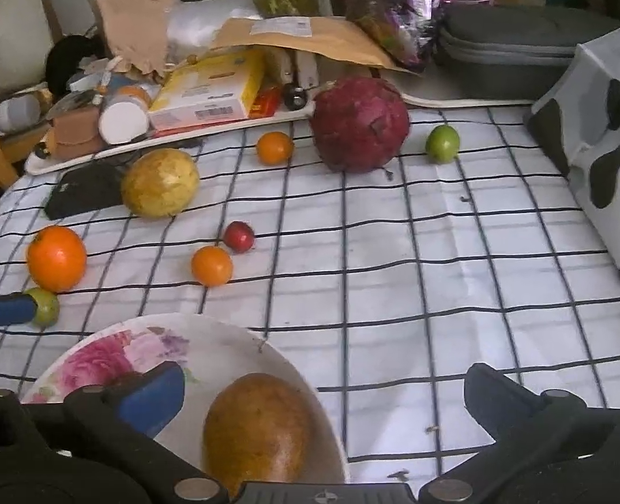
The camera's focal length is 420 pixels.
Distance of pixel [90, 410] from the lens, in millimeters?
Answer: 78
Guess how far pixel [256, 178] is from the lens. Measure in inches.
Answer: 13.9
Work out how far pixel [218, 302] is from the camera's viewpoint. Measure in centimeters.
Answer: 27.4
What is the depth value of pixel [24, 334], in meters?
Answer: 0.285
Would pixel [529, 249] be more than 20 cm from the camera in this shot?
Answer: Yes.
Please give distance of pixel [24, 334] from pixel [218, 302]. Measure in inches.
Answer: 6.7
